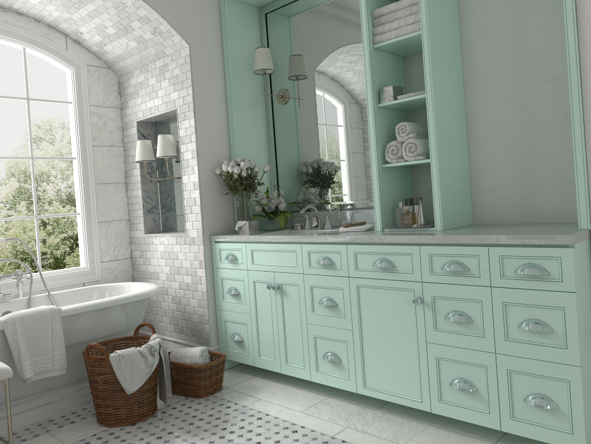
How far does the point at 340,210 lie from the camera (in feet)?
14.0

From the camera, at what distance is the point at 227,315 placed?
4.23 metres

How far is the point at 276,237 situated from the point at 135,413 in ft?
4.94

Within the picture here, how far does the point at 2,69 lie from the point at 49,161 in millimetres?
1758

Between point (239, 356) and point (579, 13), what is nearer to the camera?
point (579, 13)

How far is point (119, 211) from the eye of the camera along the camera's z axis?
5.05m

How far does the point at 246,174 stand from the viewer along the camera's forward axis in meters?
4.28

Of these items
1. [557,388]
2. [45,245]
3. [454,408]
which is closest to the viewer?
[557,388]

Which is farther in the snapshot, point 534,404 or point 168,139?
point 168,139

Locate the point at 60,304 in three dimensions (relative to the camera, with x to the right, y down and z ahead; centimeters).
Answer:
(-198, 88, 431)

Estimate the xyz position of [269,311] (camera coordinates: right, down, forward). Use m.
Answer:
(-0.20, 0.85, 3.89)

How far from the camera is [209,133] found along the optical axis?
4.39 meters

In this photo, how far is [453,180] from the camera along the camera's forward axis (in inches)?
131

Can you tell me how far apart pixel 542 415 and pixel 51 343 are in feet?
9.82

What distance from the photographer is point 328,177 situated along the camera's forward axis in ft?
14.3

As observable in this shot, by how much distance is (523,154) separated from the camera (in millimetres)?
3242

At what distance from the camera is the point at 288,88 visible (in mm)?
4617

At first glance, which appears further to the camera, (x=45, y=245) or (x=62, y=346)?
(x=45, y=245)

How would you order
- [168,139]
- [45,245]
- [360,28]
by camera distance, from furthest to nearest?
[45,245] → [168,139] → [360,28]

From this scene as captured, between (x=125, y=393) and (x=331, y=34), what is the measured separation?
3117 mm

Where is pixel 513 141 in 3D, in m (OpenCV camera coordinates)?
(1.40, -0.38, 3.28)

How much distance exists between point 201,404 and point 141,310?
3.10 ft

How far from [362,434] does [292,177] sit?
231 cm
